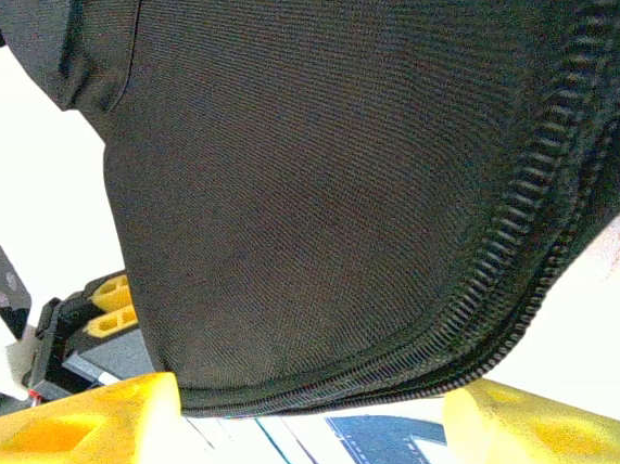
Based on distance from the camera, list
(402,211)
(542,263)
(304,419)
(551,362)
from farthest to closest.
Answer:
1. (304,419)
2. (551,362)
3. (402,211)
4. (542,263)

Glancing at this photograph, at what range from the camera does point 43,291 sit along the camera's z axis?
66.7 centimetres

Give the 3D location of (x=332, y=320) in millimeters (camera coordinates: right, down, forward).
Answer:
(6, 22, 104)

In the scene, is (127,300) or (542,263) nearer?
(542,263)

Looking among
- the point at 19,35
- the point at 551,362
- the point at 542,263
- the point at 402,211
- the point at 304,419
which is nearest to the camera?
the point at 542,263

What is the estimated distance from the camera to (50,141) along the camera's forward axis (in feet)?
1.558

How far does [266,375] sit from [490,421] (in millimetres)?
67

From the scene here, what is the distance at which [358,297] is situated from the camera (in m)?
0.099

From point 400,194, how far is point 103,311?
0.709 feet

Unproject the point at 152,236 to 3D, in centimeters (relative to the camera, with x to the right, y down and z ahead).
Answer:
(-6.5, 0.2, 17.6)

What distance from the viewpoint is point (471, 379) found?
8.1 cm

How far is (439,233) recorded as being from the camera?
8.4 centimetres

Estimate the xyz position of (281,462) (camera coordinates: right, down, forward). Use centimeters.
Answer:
(-2.7, 22.1, 40.2)

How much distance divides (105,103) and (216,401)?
0.156 m

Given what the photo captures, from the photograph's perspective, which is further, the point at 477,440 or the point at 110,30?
the point at 110,30

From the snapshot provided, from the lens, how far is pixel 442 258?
83 mm

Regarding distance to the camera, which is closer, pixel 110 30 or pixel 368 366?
pixel 368 366

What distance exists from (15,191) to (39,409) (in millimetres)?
754

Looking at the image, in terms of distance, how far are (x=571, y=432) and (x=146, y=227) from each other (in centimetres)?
16.2

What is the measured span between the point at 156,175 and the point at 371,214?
110mm

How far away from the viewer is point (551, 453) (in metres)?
0.060

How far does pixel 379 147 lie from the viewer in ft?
0.315

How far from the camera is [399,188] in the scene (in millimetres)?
93
